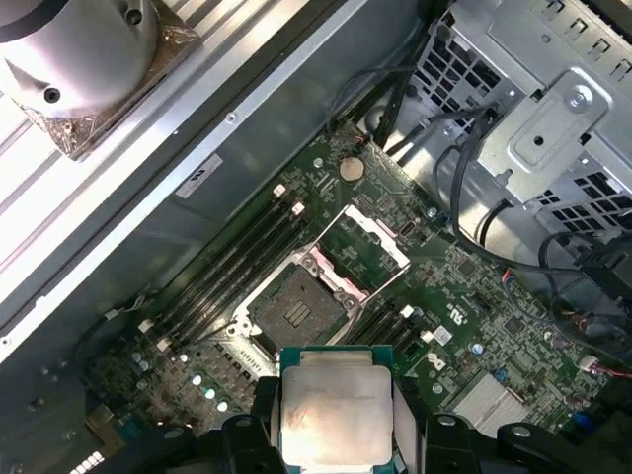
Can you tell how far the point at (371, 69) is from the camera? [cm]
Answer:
29 cm
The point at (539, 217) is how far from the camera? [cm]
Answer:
33 cm
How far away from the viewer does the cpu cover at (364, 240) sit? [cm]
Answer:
32 cm
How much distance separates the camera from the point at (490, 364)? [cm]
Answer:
31 cm
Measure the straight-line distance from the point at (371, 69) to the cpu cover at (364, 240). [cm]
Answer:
13 cm
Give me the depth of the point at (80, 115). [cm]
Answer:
33 cm
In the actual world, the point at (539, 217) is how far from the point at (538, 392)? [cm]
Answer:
14 cm
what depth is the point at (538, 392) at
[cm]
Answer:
31 cm
